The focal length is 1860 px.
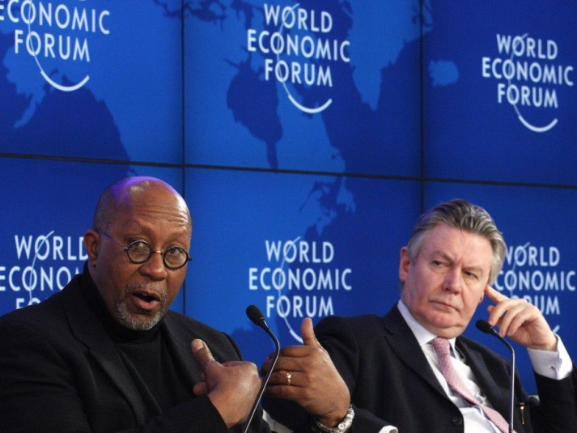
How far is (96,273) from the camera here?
4.64 meters

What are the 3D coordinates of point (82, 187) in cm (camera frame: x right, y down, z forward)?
(-81, -11, 733)

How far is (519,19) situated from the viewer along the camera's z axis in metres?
9.69

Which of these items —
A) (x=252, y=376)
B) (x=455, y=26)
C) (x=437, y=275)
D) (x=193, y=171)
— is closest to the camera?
(x=252, y=376)

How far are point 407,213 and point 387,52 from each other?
776 mm

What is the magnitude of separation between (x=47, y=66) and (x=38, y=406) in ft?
11.0

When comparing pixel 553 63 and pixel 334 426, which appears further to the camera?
pixel 553 63

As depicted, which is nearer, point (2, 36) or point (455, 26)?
point (2, 36)

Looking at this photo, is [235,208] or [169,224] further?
[235,208]

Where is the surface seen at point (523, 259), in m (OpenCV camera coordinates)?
(1.19, 0.22, 9.45)

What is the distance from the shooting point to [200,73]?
789cm

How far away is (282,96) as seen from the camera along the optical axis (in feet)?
27.1

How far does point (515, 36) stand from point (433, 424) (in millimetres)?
4167

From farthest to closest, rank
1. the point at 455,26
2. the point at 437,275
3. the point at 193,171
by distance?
the point at 455,26 → the point at 193,171 → the point at 437,275

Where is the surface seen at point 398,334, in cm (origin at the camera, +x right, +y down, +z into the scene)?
(37, 39, 619)

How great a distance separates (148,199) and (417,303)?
6.32ft

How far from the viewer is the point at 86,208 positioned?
7.33 meters

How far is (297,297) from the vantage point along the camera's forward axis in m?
8.26

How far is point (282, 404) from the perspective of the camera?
18.0 feet

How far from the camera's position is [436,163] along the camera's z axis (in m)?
9.14

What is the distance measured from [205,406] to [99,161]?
132 inches

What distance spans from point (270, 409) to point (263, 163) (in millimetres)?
2668

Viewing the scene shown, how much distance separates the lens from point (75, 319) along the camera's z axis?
14.8ft
